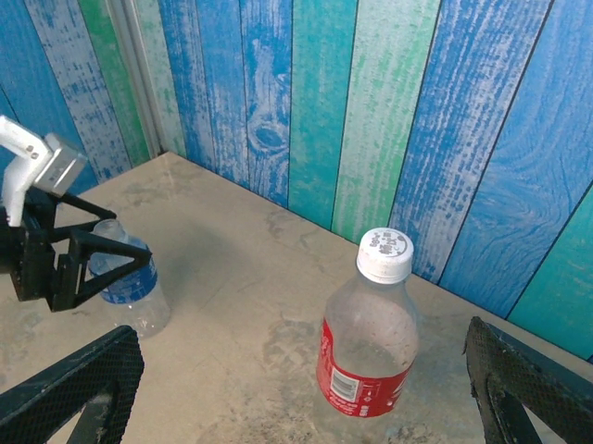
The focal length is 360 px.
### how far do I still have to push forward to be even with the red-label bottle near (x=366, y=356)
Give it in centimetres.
9.7 cm

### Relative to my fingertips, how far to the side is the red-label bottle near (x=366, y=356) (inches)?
1.7 in right

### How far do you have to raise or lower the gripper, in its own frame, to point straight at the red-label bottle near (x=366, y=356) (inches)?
4.5 in down

